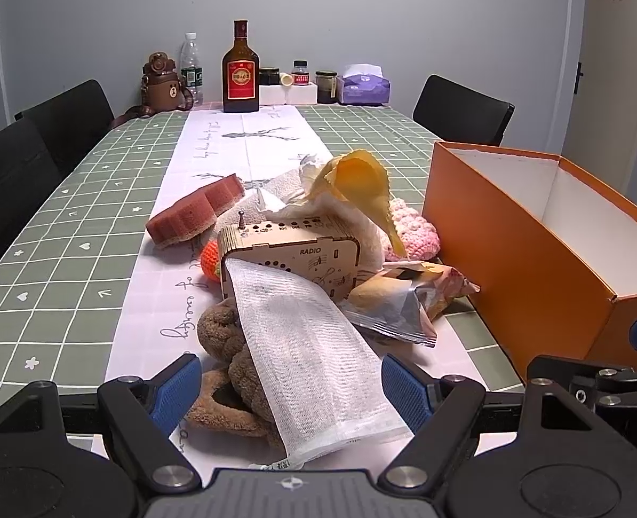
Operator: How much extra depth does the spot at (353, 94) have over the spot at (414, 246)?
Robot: 27.7 inches.
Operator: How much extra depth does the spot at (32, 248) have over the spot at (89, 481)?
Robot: 14.1 inches.
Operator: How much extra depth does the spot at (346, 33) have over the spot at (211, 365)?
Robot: 31.8 inches.
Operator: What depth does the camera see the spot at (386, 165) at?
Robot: 27.5 inches.
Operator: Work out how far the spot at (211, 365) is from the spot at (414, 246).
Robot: 9.6 inches.
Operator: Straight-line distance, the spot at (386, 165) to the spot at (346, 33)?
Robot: 26.3 inches.
